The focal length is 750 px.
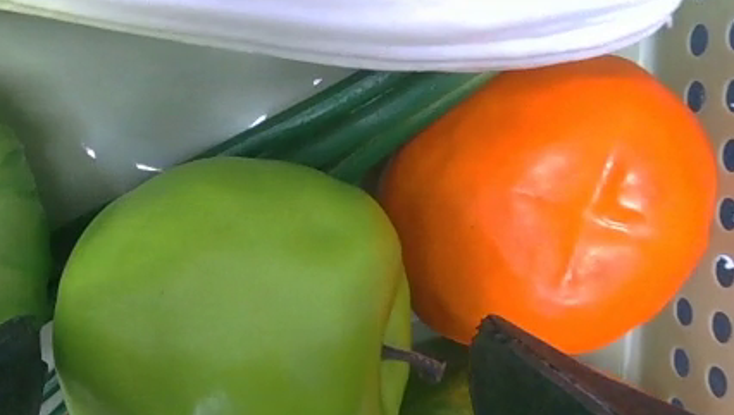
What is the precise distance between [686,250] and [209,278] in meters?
0.115

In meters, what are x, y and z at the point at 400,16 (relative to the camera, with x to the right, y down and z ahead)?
(0.005, -0.029, 0.116)

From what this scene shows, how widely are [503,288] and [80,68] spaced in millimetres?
128

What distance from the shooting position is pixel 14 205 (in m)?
0.154

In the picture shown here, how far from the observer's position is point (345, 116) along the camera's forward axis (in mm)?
181

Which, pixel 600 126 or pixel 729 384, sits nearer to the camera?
pixel 600 126

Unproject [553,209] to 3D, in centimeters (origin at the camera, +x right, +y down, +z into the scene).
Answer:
(4.1, 0.1, 17.4)

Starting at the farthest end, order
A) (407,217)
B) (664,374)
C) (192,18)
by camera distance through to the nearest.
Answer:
1. (664,374)
2. (407,217)
3. (192,18)

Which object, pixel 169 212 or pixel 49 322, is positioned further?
pixel 49 322

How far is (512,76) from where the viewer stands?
0.181 m

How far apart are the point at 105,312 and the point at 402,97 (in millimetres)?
84

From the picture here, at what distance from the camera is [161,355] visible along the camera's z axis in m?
0.129

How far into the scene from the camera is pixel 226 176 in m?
0.147

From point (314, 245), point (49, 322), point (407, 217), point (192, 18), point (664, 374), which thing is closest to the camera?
point (192, 18)

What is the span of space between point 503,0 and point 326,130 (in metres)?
0.072

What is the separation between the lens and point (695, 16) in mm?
209

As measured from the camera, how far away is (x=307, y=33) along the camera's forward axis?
115 millimetres

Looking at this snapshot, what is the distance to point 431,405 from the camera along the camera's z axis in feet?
0.623

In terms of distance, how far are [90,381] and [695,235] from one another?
139 millimetres

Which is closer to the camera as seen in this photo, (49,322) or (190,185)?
(190,185)

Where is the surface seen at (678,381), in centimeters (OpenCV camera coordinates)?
(8.5, 4.9, 21.9)

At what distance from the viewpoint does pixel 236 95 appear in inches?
8.23
